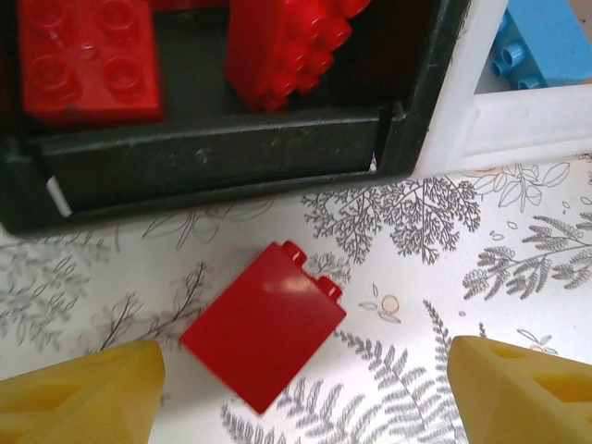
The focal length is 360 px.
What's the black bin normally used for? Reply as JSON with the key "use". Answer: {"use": "holding and sorting small items"}
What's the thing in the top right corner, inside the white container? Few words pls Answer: a blue toy brick
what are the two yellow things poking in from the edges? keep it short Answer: the gripper's fingers
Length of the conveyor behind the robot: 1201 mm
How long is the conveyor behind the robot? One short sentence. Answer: The conveyor is 1201 mm long.
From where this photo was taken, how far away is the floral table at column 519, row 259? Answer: 16.3 centimeters
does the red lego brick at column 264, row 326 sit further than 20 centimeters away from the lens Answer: no
